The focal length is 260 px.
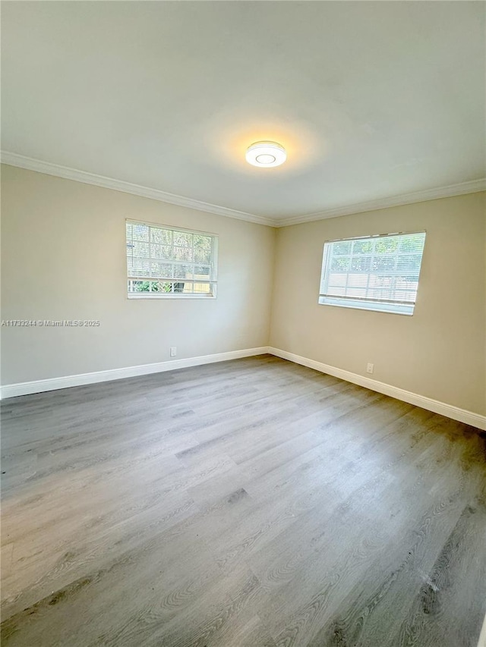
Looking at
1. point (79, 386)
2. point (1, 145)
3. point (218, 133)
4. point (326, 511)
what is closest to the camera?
point (326, 511)

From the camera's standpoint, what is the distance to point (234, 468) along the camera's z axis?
190 cm

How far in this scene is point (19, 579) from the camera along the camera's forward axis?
3.77 ft

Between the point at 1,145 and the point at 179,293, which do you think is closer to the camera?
the point at 1,145

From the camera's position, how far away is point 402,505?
1.67 metres

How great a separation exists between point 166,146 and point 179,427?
247cm

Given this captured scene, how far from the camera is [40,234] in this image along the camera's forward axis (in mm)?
2734

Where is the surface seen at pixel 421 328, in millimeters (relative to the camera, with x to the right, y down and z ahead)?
(2103, 54, 3012)

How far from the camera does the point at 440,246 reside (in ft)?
9.23

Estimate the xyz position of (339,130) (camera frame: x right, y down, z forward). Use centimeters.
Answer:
(68, -136, 179)

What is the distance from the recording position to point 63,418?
2438 mm

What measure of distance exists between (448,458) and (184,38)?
10.8 feet

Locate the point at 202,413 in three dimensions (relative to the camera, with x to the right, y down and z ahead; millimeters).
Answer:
(-424, 936, 2664)

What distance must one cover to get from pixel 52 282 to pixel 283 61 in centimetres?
296

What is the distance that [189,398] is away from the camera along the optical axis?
2.98 m

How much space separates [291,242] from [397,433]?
3284mm

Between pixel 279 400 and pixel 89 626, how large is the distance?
231 centimetres

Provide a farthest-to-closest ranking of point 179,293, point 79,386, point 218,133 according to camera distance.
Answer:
point 179,293, point 79,386, point 218,133

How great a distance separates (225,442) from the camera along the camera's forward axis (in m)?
2.19

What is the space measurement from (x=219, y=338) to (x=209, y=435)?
224cm

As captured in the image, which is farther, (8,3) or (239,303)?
(239,303)

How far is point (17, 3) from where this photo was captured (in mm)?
1064

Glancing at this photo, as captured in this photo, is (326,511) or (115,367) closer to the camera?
(326,511)
